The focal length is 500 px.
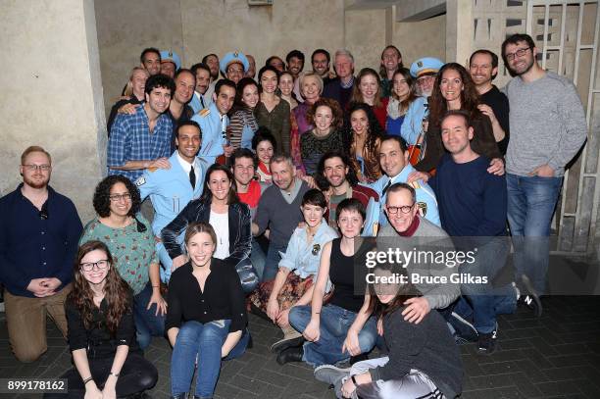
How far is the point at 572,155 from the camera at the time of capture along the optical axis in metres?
5.48

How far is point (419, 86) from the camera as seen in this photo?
6.45 metres

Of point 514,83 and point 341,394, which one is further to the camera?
point 514,83

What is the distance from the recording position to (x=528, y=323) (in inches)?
211

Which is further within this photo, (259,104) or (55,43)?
(259,104)

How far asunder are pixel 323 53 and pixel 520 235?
4.95m

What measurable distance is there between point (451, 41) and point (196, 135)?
13.0ft

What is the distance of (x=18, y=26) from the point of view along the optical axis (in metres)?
5.68

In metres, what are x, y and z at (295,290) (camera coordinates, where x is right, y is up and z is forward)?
(-0.05, -0.95, 5.16)

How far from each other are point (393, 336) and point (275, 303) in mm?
1851

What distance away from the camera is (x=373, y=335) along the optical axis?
14.9ft

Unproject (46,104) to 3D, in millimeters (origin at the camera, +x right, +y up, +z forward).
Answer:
(-2996, 1124, 5859)

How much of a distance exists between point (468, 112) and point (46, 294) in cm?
480

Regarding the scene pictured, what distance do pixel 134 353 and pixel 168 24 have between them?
1012 cm

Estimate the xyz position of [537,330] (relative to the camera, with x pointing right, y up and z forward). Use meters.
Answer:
(2.50, -1.38, 5.21)

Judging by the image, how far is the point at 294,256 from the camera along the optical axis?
5.18 m

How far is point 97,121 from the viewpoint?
19.6ft

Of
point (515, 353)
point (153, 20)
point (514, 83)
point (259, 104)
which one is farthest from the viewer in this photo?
point (153, 20)

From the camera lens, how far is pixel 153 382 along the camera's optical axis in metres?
4.25

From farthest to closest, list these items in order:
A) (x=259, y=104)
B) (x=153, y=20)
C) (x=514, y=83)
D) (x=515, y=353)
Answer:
(x=153, y=20) > (x=259, y=104) > (x=514, y=83) > (x=515, y=353)

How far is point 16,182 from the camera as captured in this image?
237 inches

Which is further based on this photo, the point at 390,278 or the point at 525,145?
the point at 525,145

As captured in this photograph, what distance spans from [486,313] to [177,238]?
128 inches
